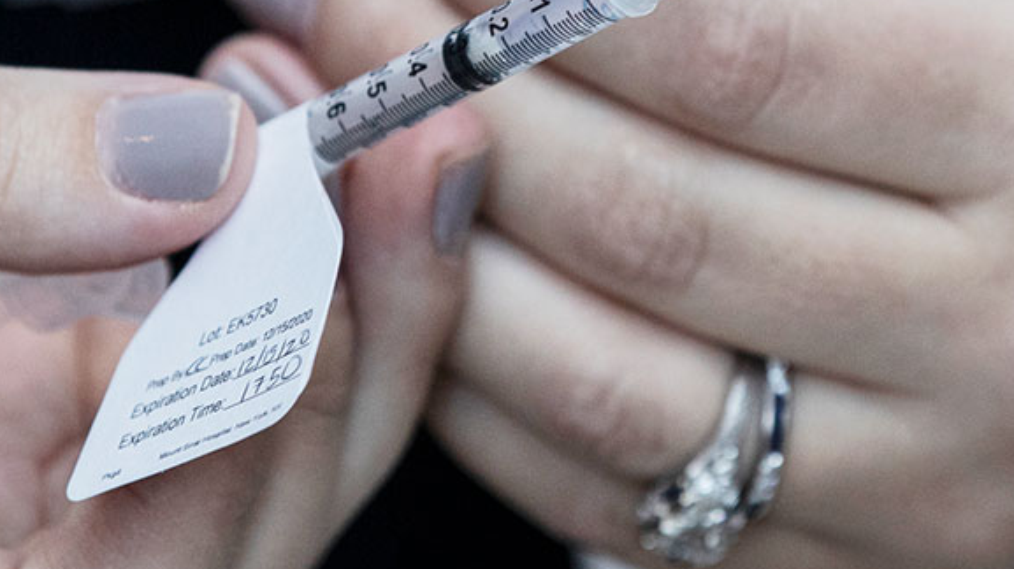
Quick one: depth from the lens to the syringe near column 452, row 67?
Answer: Roughly 8.5 inches from the viewpoint.
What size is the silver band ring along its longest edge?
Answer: It's 1.0 inches long.
